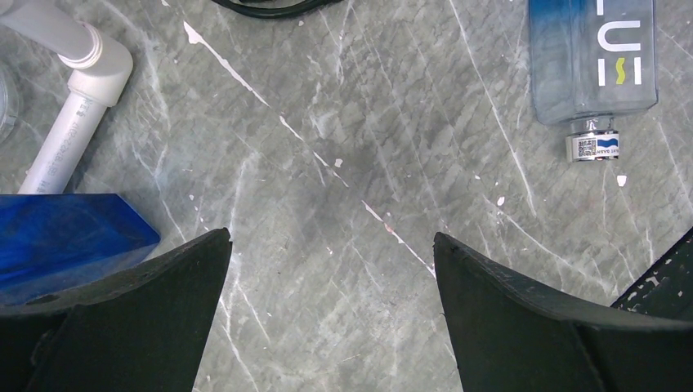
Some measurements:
Query: Measuring the bottle at <590, 34>'s sideways offset from the gripper along the camera's right-to-left axis, is it negative or positive?
Result: negative
Query: From the camera's view, if the gripper moved a little leftward, would the space between it and the bottle at <590, 34> get larger or smaller?
Result: larger
